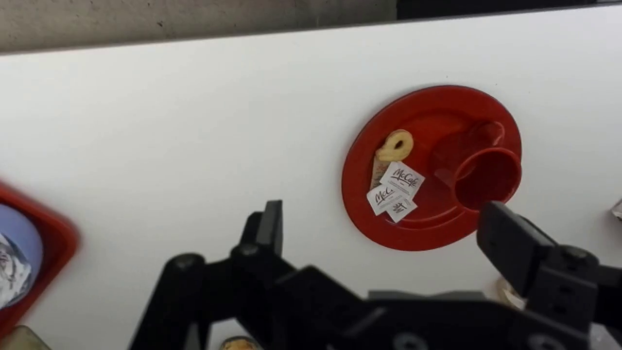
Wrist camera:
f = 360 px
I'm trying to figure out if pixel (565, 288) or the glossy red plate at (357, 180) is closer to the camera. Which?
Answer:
pixel (565, 288)
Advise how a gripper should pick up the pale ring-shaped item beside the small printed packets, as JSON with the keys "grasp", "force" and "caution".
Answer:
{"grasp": "pinch the ring gently from opposite sides", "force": "light", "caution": "it may be brittle, and the packets beside it should not be disturbed"}
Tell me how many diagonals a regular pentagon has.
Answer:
A regular pentagon has five diagonals.
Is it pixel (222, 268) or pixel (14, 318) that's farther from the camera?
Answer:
pixel (14, 318)
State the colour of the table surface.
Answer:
The table surface is white.
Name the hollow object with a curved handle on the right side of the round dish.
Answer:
It is a mug.
